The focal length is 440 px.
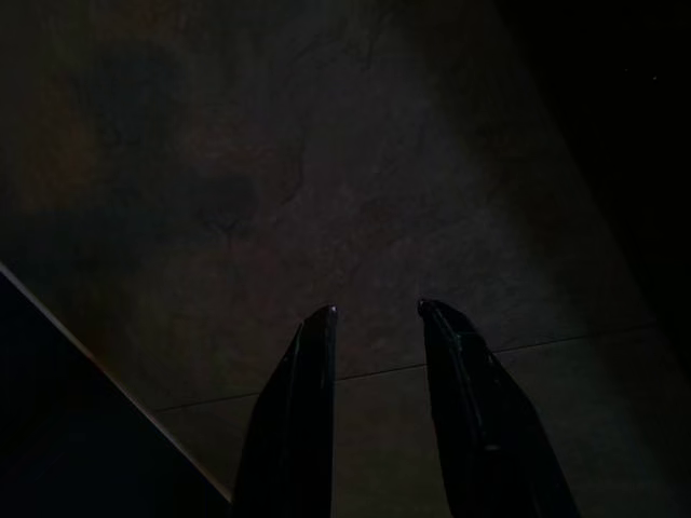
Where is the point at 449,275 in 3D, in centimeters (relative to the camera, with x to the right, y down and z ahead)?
(6.2, 1.3, 26.3)

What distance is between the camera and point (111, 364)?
447 millimetres

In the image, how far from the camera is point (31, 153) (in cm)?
34.8

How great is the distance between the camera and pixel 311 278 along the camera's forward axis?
0.305 metres

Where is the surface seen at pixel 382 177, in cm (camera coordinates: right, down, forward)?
(2.1, -4.4, 25.6)

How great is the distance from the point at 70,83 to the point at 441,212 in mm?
267

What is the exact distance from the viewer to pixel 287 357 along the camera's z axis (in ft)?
0.285

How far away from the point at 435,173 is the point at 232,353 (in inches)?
9.06

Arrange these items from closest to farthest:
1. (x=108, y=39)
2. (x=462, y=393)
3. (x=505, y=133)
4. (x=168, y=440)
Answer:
(x=462, y=393) < (x=505, y=133) < (x=108, y=39) < (x=168, y=440)

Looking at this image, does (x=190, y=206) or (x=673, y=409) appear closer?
(x=673, y=409)

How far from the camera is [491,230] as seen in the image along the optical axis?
241mm

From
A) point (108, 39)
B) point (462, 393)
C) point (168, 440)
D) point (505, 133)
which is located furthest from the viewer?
point (168, 440)

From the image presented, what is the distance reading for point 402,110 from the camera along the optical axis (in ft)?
0.771

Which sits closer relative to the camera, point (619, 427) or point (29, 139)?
point (619, 427)

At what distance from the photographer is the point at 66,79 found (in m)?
0.302

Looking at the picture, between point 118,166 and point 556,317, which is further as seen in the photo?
point 118,166

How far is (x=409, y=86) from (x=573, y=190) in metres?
0.097

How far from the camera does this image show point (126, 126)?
302 millimetres

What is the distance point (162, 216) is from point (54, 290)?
0.189 m

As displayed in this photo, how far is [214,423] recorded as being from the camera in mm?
427

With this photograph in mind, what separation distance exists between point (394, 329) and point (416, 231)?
7.3 cm

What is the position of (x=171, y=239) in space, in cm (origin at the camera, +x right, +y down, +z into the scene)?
(-13.4, -1.1, 33.5)

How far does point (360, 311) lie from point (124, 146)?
8.01 inches
